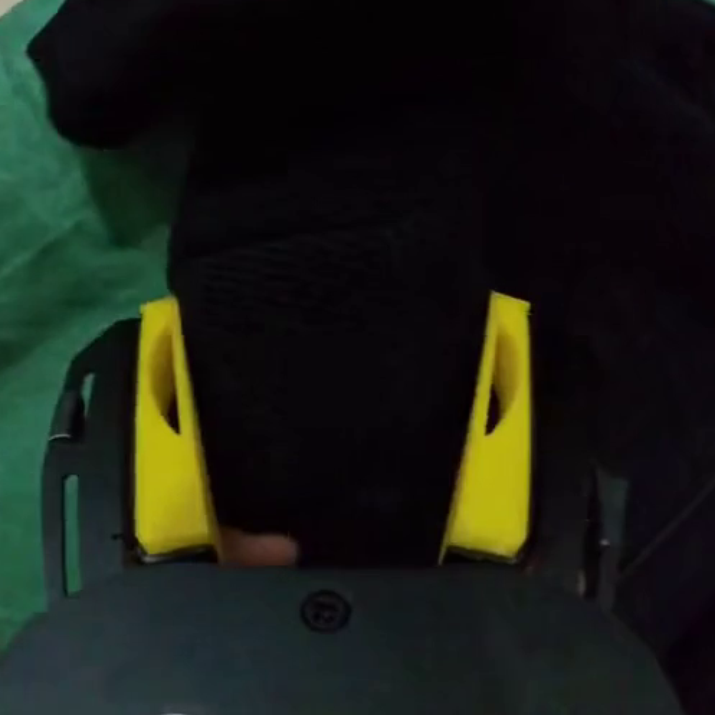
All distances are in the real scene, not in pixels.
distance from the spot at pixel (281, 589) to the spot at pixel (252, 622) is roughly 0.6 centimetres
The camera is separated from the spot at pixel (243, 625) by 4.9 centimetres.
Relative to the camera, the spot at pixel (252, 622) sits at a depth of 4.9 centimetres.
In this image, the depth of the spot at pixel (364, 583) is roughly 5.5 centimetres.
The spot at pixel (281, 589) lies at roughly 5.3 centimetres from the camera.
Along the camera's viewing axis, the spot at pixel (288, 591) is 5.3 centimetres out.
